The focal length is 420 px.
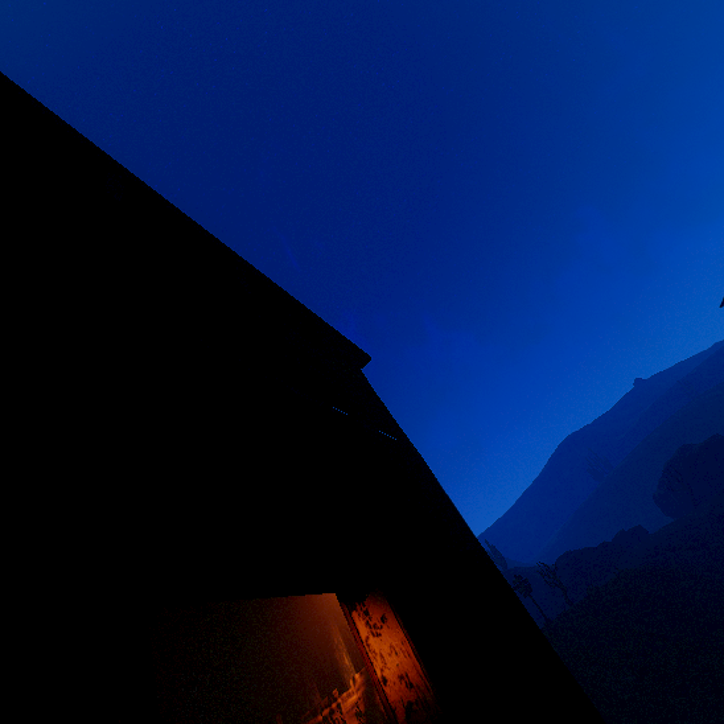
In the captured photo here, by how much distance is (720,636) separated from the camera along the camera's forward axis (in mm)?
20576

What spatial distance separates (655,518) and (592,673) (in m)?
54.2

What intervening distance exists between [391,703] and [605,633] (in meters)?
27.0

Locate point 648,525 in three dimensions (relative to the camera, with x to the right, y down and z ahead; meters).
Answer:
(42.63, 24.03, 63.30)

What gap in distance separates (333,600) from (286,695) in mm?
1323

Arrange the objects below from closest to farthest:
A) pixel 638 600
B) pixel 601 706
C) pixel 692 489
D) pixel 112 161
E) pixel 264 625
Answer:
1. pixel 112 161
2. pixel 264 625
3. pixel 601 706
4. pixel 638 600
5. pixel 692 489

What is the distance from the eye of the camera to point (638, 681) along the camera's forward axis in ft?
62.4

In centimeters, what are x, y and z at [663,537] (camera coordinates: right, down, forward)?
(2711, 1554, 3816)

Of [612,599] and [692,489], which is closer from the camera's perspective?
[612,599]

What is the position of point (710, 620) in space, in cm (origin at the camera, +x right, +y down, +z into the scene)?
(1794, 1320, 2204)

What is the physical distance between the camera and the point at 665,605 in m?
23.9

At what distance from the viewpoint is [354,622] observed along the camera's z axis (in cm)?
257

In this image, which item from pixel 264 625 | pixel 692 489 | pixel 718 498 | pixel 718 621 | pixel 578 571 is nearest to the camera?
pixel 264 625

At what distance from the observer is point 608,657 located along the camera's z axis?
20629 mm

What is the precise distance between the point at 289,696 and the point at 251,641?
0.97 m

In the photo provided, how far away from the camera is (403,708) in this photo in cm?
228

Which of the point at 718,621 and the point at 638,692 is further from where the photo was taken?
the point at 718,621

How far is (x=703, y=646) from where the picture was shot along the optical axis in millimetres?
20377

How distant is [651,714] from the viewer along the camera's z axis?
17.4 meters

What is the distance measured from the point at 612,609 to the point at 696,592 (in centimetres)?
494

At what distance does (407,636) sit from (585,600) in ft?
105

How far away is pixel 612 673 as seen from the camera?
1959 centimetres

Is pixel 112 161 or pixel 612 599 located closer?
pixel 112 161
